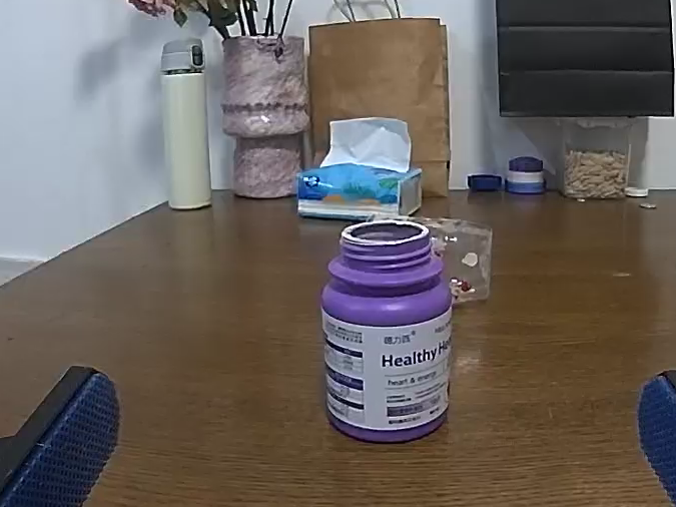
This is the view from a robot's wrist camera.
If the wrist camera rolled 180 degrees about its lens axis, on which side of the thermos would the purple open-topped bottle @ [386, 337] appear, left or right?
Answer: Left
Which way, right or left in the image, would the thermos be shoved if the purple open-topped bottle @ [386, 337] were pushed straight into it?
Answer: Left
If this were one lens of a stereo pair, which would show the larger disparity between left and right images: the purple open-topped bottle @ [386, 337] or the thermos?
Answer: The purple open-topped bottle
